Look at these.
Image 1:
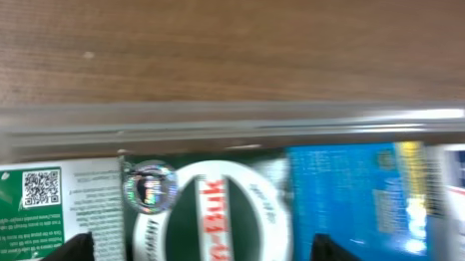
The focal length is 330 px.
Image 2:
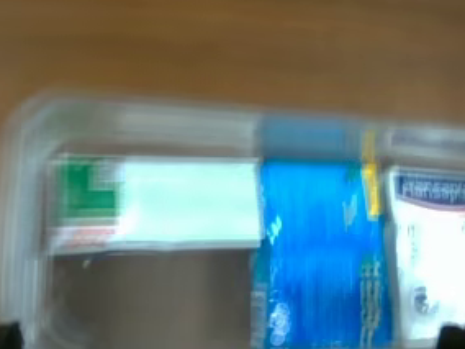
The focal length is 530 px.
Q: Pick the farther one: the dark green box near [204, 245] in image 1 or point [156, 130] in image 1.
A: Point [156, 130] in image 1
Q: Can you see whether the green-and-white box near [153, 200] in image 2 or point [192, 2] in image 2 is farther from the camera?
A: Point [192, 2] in image 2
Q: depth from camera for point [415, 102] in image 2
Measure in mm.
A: 403mm
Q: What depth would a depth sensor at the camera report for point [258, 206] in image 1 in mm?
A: 119mm
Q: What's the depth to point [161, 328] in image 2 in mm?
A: 318mm
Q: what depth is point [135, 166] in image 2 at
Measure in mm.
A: 294mm
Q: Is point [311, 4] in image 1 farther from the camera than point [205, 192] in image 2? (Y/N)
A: N
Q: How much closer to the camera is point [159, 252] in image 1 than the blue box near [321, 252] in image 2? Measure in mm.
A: 210mm
